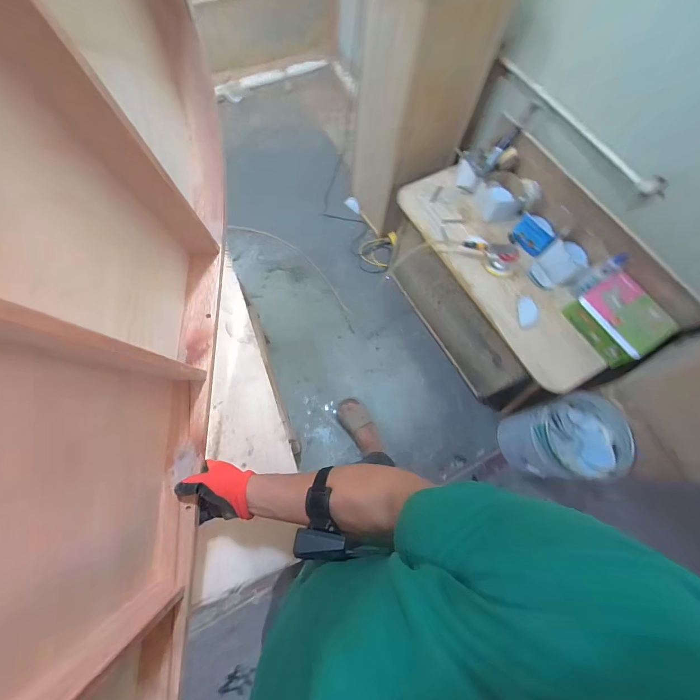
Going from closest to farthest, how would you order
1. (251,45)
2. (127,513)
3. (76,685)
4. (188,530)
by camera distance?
(76,685)
(127,513)
(188,530)
(251,45)

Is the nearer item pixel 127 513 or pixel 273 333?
pixel 127 513

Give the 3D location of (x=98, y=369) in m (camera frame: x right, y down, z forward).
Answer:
(-0.296, 0.023, 0.377)

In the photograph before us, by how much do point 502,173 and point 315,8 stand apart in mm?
1785

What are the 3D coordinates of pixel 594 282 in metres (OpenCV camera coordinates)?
(0.812, -0.226, 1.101)

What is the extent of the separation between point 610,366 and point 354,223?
4.114ft

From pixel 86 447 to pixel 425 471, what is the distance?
4.205ft

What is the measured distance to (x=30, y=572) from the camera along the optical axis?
12.33 inches

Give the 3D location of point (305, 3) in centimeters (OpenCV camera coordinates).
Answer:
(-27.2, -208.5, 191.9)

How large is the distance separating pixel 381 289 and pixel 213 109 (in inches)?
45.64

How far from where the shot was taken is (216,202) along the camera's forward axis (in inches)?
25.43

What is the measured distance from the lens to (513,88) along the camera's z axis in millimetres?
1184

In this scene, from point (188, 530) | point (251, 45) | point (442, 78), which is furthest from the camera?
point (251, 45)

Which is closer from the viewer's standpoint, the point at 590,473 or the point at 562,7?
the point at 590,473

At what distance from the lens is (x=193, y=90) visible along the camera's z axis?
554 millimetres

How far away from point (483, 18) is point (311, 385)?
1.406 meters

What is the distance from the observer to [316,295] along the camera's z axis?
5.302 ft

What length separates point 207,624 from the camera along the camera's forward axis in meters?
1.169

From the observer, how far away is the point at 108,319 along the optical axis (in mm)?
417

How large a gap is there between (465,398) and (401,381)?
30.2 centimetres

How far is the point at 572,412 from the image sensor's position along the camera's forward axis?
49.32 inches

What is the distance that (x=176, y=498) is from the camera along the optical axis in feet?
1.774
